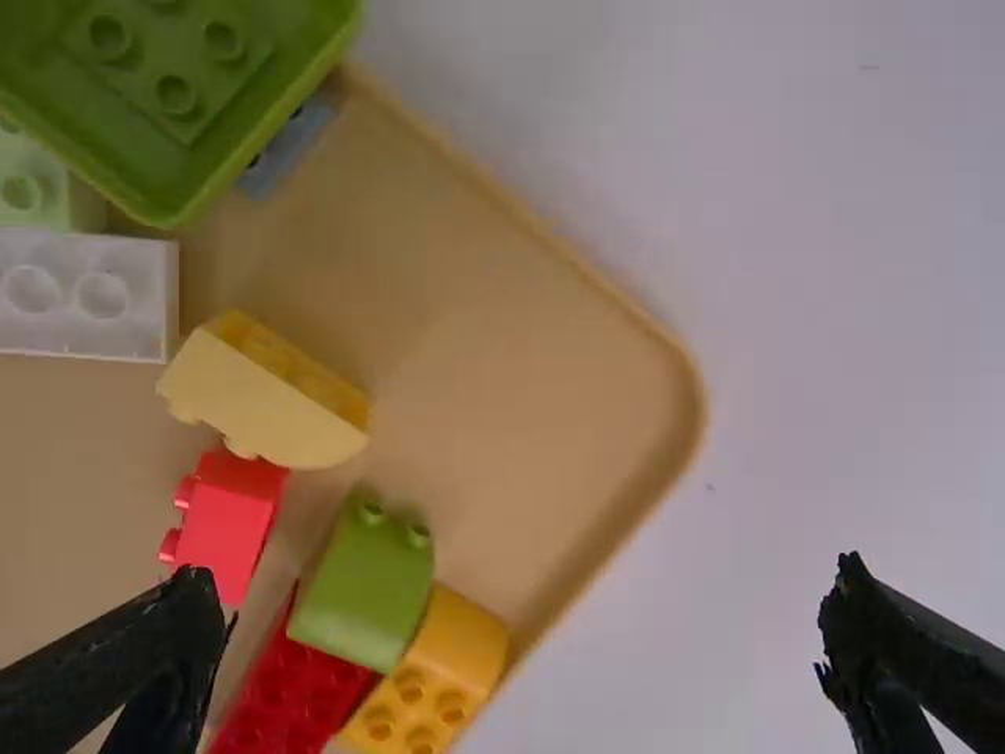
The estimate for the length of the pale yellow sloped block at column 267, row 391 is 5.0cm.
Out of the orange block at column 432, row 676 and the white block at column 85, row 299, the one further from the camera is the orange block.
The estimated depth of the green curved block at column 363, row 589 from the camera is 17.7cm.
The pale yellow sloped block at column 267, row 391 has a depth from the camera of 15.3cm.
